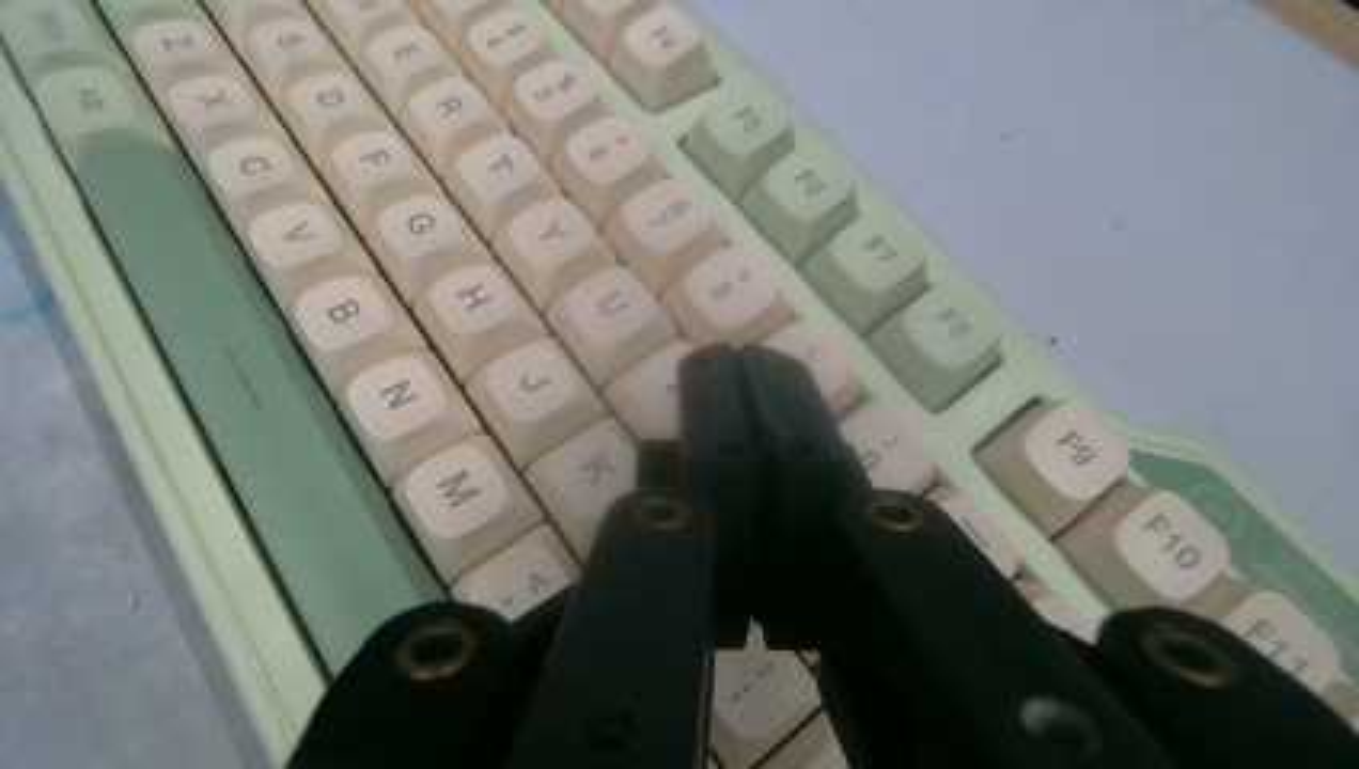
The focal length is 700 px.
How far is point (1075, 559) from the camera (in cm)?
11.3
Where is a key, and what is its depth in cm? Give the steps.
Pixel: (530, 392)
Edge pixels: (505, 352), (562, 441)
Span in pixels = √((562 − 505)² + (441 − 352)²) = 106 px
Actual span ≈ 1.8 cm
Distance from the camera = focal length × actual span / span in pixels = 700 × 1.8 / 106 = 11.9 cm
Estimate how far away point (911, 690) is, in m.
0.057
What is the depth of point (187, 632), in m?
0.117
